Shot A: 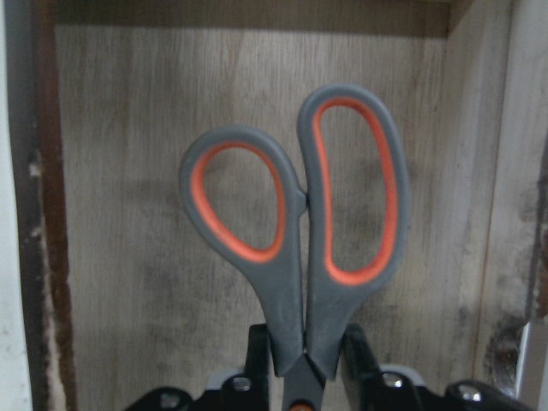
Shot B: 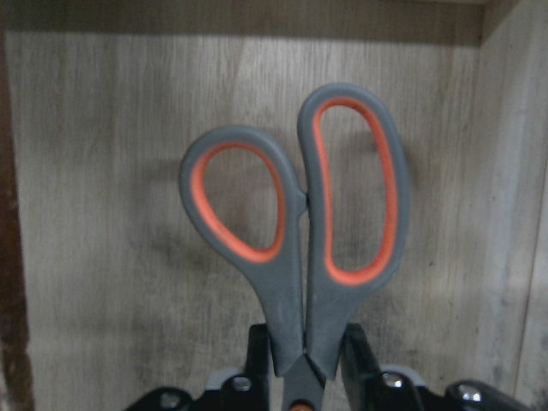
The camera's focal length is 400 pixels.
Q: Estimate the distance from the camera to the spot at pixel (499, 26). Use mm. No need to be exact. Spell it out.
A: One hundred fifty-one millimetres.
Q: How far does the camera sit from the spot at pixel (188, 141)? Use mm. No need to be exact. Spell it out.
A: One hundred seventy-two millimetres.
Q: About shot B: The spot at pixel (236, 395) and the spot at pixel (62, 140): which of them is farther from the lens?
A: The spot at pixel (62, 140).
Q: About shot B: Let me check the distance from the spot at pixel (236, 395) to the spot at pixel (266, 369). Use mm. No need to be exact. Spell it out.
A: Seventeen millimetres.
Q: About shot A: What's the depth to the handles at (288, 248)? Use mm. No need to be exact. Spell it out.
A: One hundred thirty-nine millimetres.
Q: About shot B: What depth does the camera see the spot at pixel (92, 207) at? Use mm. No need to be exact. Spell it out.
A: One hundred seventy-seven millimetres.
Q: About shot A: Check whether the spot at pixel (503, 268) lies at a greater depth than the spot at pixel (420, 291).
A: Nope.
